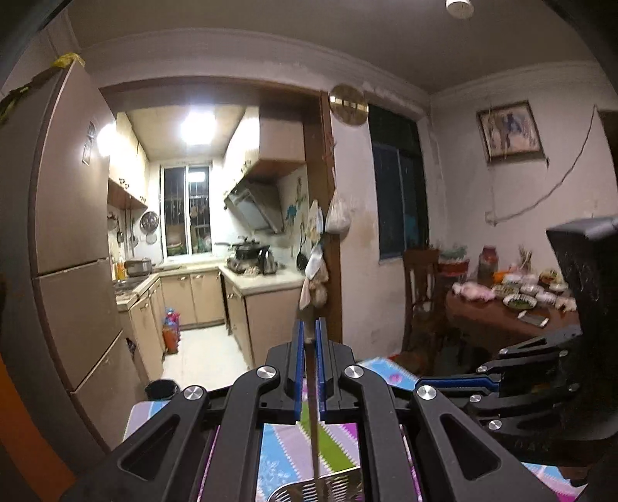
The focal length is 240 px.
(1) Estimate how far from the lens the surface at column 467, row 354 is. Report lengths in m.
Solution: 1.49 metres.
(2) Estimate how far from the lens the surface at column 368, row 192 is. Report lengths in m.
Solution: 1.60 metres.
(3) Estimate how far from the lens the surface at column 277, row 196 is. Report lengths in m.
Solution: 2.26 metres.
(4) Estimate how far from the lens the surface at column 436, row 334 is. Report lengths in m.
Solution: 1.56 metres.
